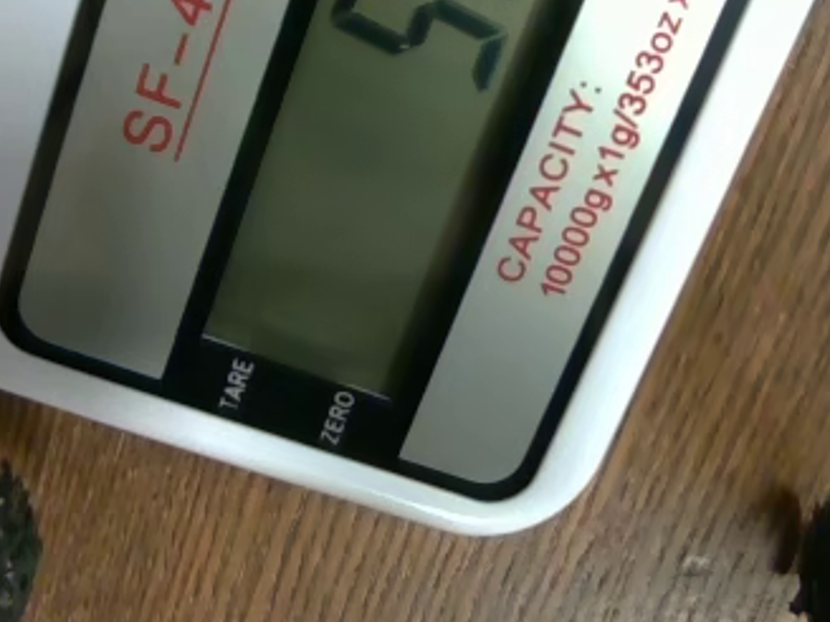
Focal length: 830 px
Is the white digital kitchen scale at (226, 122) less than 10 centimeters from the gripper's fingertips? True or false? true
